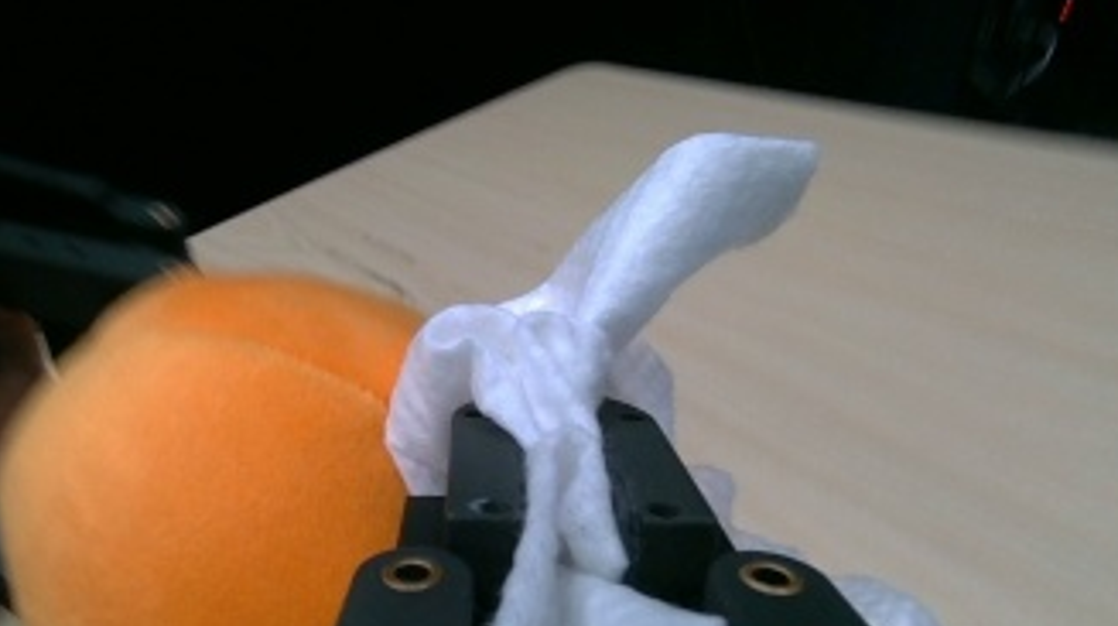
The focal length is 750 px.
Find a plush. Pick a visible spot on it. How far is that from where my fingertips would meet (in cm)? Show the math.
Where the fingertips would meet: pixel (529, 443), depth ≈ 11.2 cm
Plush: pixel (196, 490), depth ≈ 10.0 cm
Forward = object depth − fingertip depth = 10.0 − 11.2 = -1.2 cm
Right of the fingertips ≈ -4.6 cm
Down from the fingertips ≈ 0.6 cm
Distance = √(forward² + right² + down²) = √((-1.2)² + (-4.6)² + 0.6²) = 4.8 cm
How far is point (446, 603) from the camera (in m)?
0.065
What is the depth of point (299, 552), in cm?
10.4
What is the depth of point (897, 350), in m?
0.312
